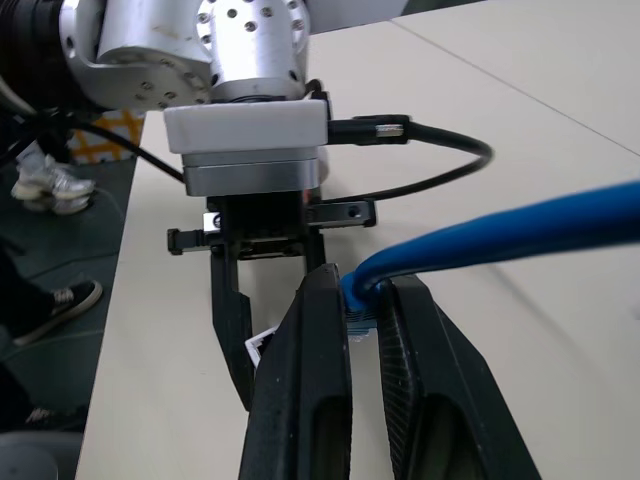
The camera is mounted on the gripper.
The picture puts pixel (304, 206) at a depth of 6.5 inches.
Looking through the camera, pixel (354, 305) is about 3.4 inches away.
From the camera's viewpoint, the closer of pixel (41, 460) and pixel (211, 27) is pixel (211, 27).
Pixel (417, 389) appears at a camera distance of 2.4 inches.
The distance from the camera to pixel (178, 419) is 7.2 inches.
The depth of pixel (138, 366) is 8.2 inches.
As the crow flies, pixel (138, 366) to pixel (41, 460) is 6.5 inches.
